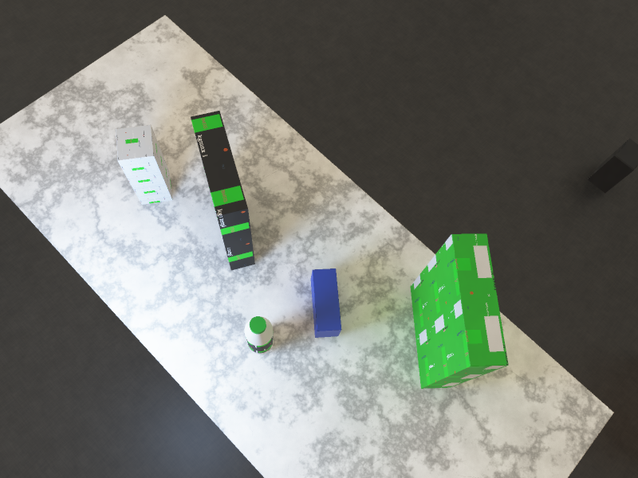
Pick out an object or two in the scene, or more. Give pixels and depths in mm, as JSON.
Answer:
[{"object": "bottle", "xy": [259, 334], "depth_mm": 980}, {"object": "box", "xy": [458, 315], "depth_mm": 869}]

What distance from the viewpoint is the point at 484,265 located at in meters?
0.880

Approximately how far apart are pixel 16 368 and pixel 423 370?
1524 millimetres

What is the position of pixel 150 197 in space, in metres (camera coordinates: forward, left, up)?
(1.182, 0.370, 0.092)

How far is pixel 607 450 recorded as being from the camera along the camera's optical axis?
1.933m

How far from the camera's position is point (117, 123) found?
128.0 cm

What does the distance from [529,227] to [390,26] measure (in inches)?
45.75

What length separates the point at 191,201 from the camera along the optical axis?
1.218 meters

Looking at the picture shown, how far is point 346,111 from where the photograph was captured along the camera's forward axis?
94.18 inches

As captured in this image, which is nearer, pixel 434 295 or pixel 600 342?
pixel 434 295

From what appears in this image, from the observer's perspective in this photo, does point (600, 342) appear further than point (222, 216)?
Yes

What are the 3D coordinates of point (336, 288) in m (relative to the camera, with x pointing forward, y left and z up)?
(1.098, -0.035, -0.102)

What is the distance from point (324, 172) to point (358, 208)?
0.120 meters

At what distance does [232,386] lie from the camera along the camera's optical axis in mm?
1076

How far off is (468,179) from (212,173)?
1.613 m

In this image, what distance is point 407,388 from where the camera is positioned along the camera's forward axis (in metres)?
1.099

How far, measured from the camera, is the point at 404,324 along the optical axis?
1.148 m

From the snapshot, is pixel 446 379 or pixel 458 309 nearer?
pixel 458 309
